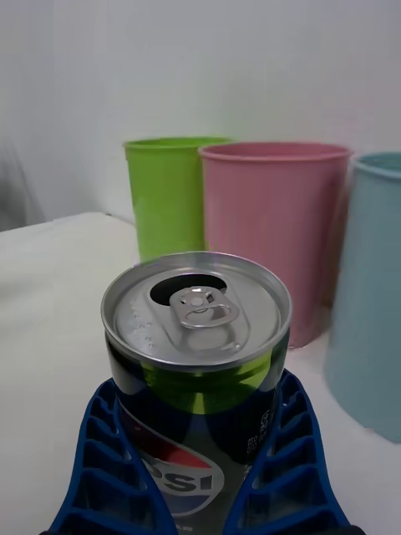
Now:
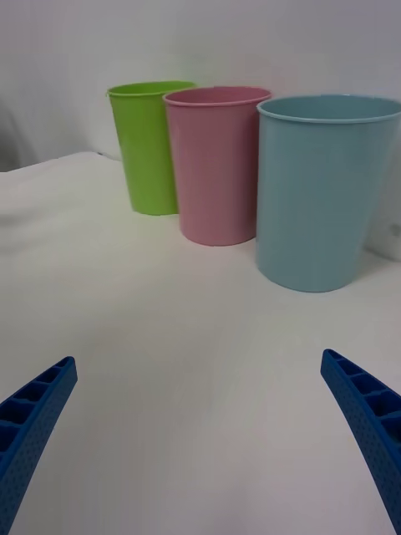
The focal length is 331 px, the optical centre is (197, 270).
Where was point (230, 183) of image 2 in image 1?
[289, 266]
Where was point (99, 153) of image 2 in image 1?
[108, 214]
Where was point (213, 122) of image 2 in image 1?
[274, 182]
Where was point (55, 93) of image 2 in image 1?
[66, 150]
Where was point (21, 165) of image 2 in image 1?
[26, 222]
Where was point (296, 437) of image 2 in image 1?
out of view
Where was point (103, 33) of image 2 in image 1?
[122, 86]
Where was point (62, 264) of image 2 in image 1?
[42, 370]
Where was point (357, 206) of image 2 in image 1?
out of view
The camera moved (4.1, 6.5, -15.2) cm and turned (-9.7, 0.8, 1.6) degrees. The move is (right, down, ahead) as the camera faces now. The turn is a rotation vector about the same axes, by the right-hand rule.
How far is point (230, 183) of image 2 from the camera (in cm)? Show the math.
Same point in image 1: (289, 266)
Lens distortion: small
With the camera's turn undone = (289, 266) rotated by (9.7, -0.8, -1.6) degrees = (285, 207)
Parallax in x = 285 - 230 = 55 px
Pixels from centre = 285 - 197 = 88 px
Depth = (focal length · move right - pixels from centre · move ahead) / parallax = (331 · 4.1 - 88 · (-15.2)) / 55 = (1357.1 - (-1337.6)) / 55 = 2694.7 / 55 = 49.0 cm
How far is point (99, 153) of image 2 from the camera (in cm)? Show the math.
Same point in image 1: (108, 214)
Lens distortion: small
With the camera's turn undone = (108, 214) rotated by (9.7, -0.8, -1.6) degrees = (97, 156)
Parallax in y = 156 - 153 = 3 px, too small to triangulate
Depth ≈ 104.2 cm
